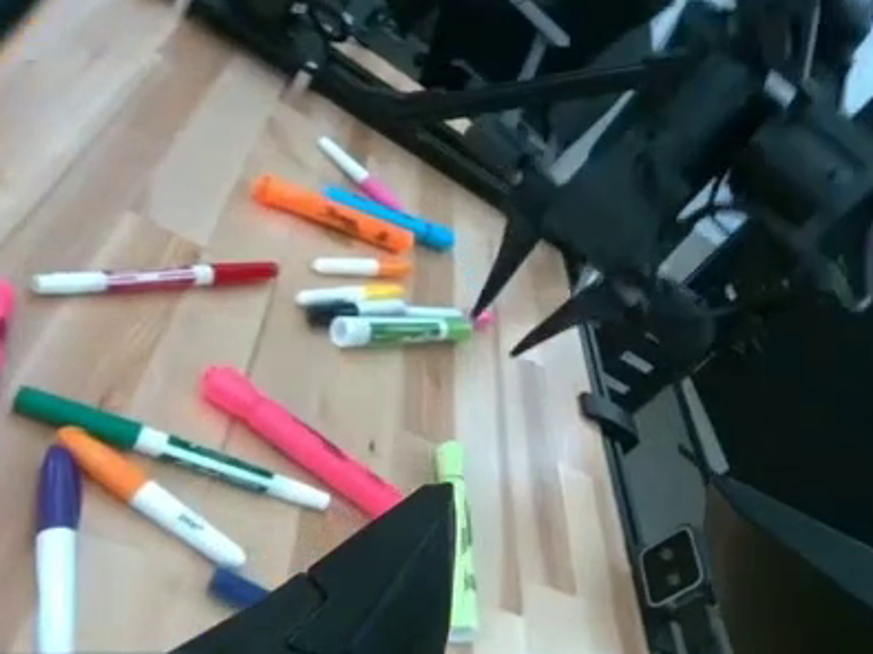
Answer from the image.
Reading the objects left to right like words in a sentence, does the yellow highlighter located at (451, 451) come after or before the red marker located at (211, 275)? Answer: after
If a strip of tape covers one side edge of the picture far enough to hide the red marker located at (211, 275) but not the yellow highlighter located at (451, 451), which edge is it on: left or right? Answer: left
